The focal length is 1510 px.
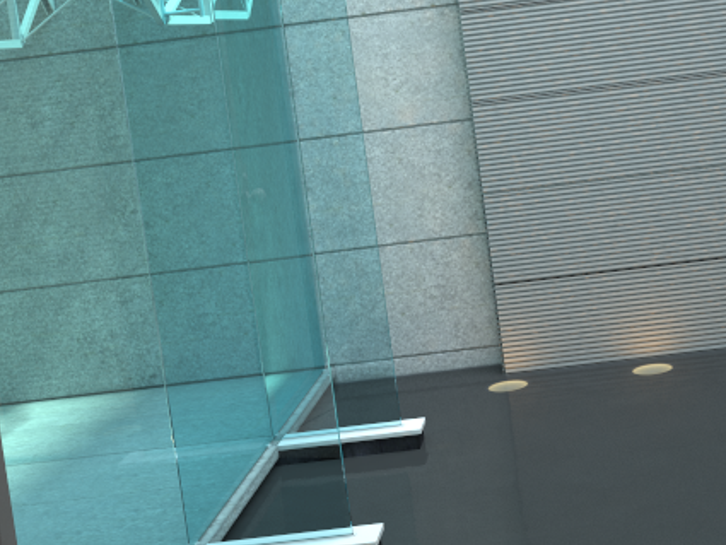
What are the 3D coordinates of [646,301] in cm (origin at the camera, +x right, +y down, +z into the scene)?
(96, 10, 509)

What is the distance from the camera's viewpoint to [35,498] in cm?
276

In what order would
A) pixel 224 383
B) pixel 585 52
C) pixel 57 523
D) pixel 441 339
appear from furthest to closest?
pixel 441 339 → pixel 585 52 → pixel 224 383 → pixel 57 523

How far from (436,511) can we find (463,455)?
48 centimetres

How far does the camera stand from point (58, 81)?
3.07 m

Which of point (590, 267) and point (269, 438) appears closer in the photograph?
point (269, 438)

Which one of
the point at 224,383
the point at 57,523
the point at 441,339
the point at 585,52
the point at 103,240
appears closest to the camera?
the point at 57,523

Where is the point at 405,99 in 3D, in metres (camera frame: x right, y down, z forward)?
(0.15, -0.60, 5.28)

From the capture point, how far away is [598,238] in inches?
200

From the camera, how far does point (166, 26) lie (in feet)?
11.2

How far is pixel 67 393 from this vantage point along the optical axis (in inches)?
117

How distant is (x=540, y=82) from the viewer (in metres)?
5.02

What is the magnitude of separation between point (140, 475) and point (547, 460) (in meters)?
1.24

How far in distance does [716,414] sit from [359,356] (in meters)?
1.04

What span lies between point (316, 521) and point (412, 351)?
1.89 metres

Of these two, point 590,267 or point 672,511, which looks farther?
point 590,267

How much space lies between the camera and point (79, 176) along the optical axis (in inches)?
123

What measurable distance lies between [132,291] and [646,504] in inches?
51.3

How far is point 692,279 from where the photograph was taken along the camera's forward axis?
5.05 meters

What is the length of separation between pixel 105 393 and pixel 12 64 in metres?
0.71

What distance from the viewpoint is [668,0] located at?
4.92 m

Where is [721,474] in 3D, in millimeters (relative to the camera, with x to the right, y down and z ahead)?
(893, 505, 3759)

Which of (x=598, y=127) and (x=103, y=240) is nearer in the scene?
(x=103, y=240)
